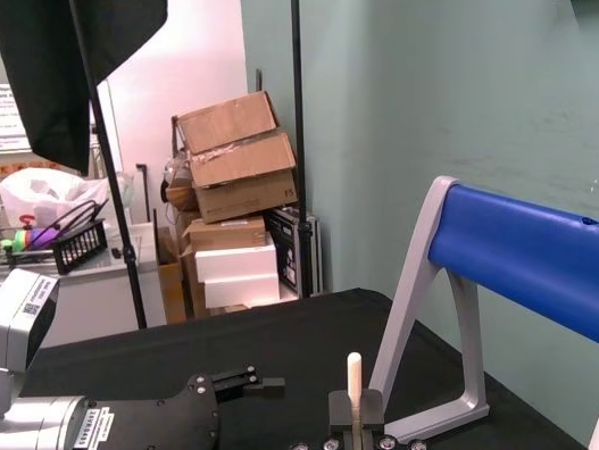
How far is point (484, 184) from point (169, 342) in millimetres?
666

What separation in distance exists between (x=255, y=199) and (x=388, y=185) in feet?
2.34

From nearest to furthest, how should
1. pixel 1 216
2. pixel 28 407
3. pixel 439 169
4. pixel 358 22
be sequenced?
pixel 28 407
pixel 439 169
pixel 358 22
pixel 1 216

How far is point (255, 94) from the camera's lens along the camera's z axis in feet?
5.73

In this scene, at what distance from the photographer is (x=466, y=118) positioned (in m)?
0.92

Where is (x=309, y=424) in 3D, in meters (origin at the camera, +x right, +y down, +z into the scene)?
(0.011, 0.221, 0.488)

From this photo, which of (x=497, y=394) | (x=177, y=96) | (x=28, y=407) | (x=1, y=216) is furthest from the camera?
(x=177, y=96)

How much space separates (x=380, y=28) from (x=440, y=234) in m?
0.97

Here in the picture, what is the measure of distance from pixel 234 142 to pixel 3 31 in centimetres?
90.1

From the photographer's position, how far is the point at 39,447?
0.30 metres

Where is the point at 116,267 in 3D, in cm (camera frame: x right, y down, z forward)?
(-46.9, 11.0, 117.5)

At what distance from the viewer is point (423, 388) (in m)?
0.54

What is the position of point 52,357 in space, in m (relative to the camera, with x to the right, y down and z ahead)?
(-0.349, 0.188, 0.647)

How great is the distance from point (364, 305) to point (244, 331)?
0.21 meters

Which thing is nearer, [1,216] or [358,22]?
[358,22]

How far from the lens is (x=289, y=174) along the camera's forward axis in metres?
1.81

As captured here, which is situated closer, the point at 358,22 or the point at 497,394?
the point at 497,394

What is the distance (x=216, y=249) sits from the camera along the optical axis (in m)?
1.75

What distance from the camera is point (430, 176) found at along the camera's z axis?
1.07 m

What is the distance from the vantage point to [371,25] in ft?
4.04

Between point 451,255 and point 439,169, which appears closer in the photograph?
point 451,255

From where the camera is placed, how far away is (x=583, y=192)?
2.253 ft

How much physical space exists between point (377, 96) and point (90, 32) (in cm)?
72.1
